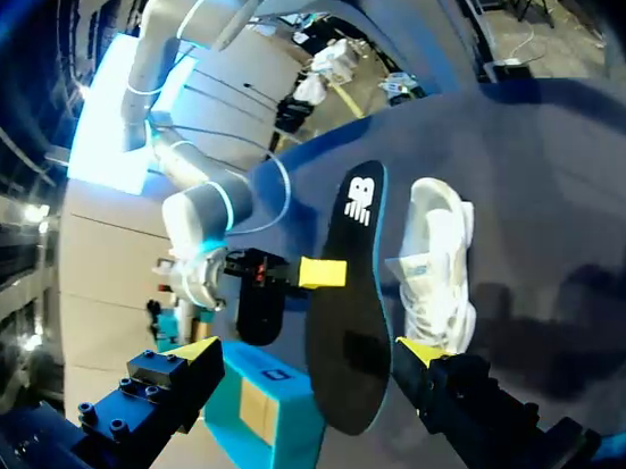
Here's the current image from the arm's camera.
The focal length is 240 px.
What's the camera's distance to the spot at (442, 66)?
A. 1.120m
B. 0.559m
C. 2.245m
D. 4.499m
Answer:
B
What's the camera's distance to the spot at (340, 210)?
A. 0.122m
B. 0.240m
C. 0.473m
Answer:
B
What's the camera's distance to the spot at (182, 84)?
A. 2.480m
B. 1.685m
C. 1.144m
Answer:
C
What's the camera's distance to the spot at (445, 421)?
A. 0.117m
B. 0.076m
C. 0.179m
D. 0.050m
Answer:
D
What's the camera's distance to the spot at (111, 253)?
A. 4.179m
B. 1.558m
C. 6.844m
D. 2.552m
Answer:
B
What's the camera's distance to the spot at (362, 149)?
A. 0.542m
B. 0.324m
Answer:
A
